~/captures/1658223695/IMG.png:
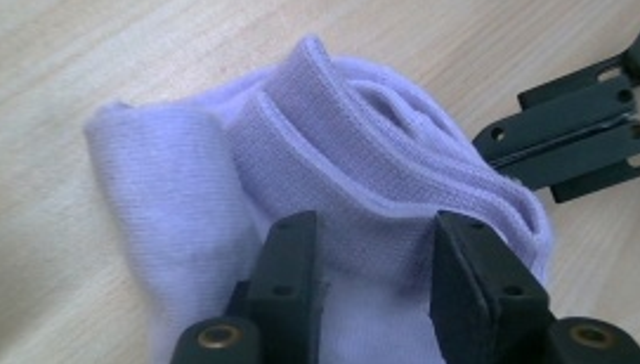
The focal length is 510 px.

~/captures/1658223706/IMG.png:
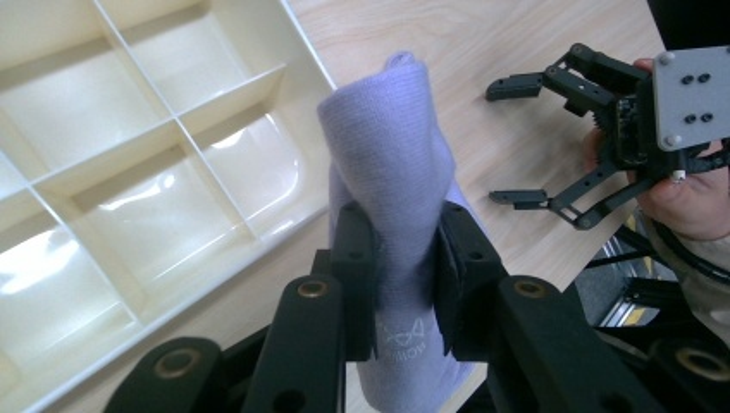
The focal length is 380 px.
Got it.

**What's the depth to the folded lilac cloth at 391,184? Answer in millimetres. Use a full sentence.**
The folded lilac cloth at 391,184 is at a depth of 81 mm.

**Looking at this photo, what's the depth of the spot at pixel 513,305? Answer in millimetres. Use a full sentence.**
The depth of the spot at pixel 513,305 is 66 mm.

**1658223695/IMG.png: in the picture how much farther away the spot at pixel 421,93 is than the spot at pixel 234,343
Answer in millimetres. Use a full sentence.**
Relative to the camera, the spot at pixel 421,93 is deeper than the spot at pixel 234,343 by 41 mm.

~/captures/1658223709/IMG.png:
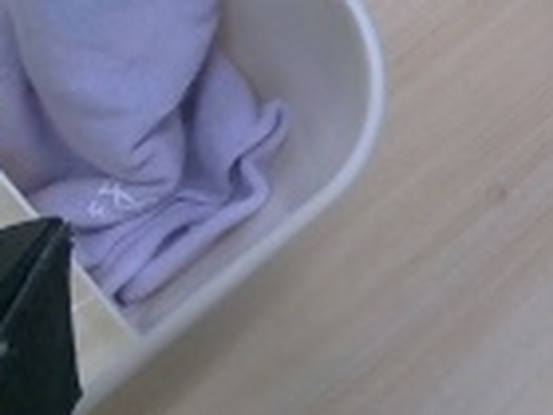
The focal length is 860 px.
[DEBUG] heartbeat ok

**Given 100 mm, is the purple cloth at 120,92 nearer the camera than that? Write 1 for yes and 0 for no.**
0

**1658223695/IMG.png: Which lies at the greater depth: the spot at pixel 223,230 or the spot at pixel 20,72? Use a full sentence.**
Ranking the spot at pixel 223,230 and the spot at pixel 20,72 by depth, the farther comes out as the spot at pixel 20,72.

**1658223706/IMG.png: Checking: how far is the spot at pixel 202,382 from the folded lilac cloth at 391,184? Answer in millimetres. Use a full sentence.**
The distance separating the spot at pixel 202,382 and the folded lilac cloth at 391,184 is roughly 50 mm.

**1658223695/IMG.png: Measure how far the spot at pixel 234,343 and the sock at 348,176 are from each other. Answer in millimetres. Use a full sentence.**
The distance separating the spot at pixel 234,343 and the sock at 348,176 is roughly 40 mm.

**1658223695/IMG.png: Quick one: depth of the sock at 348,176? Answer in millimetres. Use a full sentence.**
Looking through the camera, the sock at 348,176 is about 93 mm away.

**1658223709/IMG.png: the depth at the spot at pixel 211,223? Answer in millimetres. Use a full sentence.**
Along the camera's viewing axis, the spot at pixel 211,223 is 164 mm out.

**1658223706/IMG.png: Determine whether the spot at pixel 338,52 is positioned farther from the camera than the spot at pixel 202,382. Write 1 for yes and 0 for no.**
1

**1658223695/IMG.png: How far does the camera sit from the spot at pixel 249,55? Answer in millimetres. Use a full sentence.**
The spot at pixel 249,55 lies at roughly 128 mm from the camera.

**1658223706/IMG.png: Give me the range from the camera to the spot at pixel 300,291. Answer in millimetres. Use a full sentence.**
The scene depth at the spot at pixel 300,291 is 69 mm.

